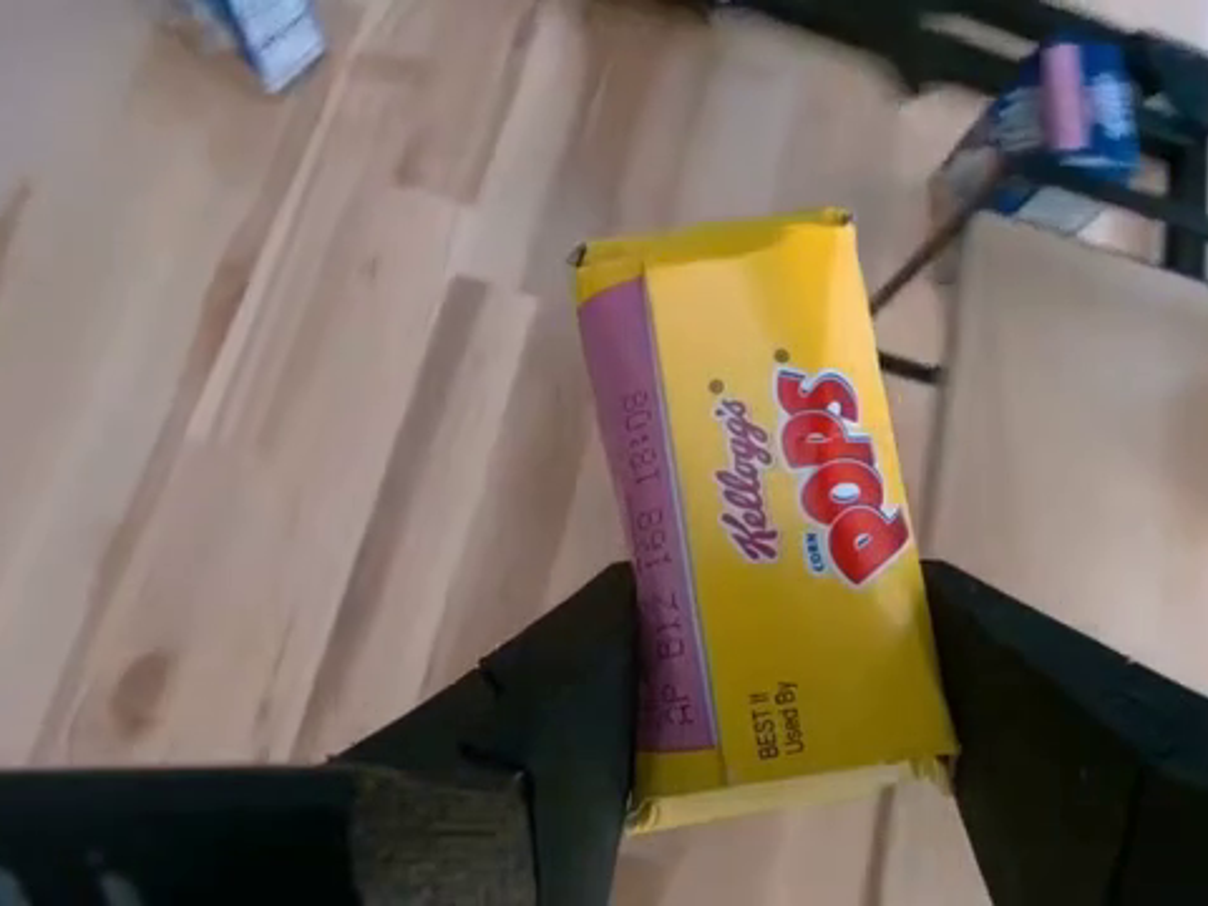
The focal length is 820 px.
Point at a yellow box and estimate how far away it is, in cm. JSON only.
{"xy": [794, 713], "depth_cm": 8.5}
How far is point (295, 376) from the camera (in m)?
0.384
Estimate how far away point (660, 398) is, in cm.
9.4
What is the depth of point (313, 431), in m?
0.379
